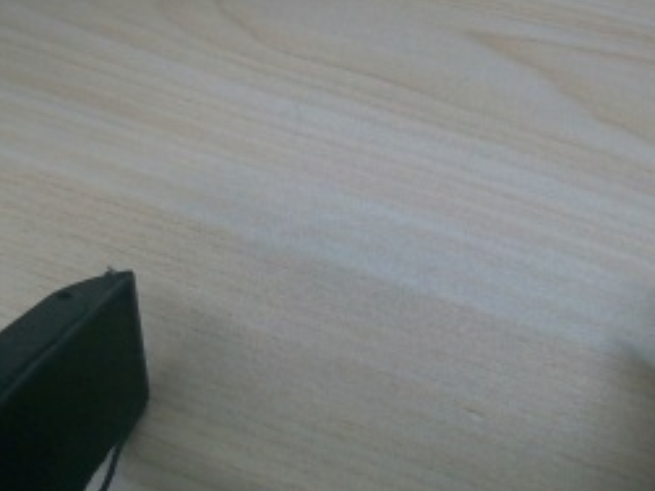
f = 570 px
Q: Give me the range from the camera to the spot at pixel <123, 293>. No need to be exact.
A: 0.08 meters
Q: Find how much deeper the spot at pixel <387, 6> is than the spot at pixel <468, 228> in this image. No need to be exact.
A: 0.03 meters
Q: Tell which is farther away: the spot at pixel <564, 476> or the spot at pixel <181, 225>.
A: the spot at pixel <181, 225>
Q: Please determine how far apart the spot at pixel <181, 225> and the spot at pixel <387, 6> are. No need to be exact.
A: 0.08 meters
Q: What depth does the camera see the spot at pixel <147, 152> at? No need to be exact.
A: 0.13 meters
